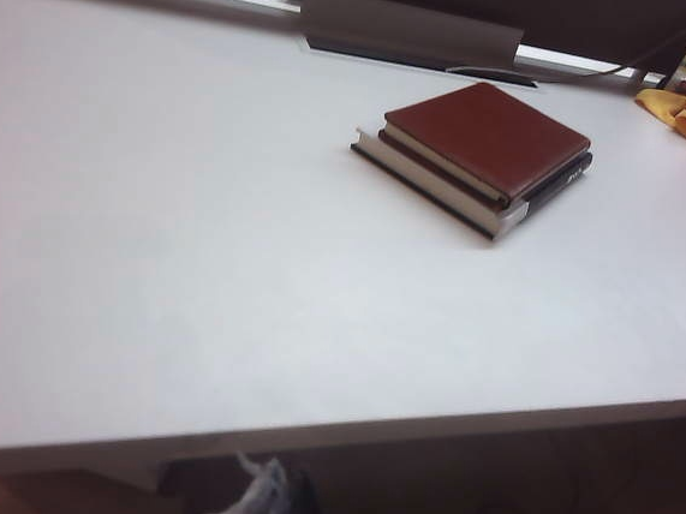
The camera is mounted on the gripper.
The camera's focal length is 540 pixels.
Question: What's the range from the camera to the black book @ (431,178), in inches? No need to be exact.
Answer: roughly 20 inches

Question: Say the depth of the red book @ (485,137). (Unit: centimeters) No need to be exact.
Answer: roughly 55 centimeters

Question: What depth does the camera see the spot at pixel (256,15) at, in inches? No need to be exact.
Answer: roughly 31 inches

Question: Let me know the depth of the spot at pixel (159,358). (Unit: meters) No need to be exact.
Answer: roughly 0.31 meters

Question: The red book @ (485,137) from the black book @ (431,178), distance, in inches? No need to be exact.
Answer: roughly 3 inches

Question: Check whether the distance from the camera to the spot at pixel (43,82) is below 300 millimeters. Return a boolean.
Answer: false

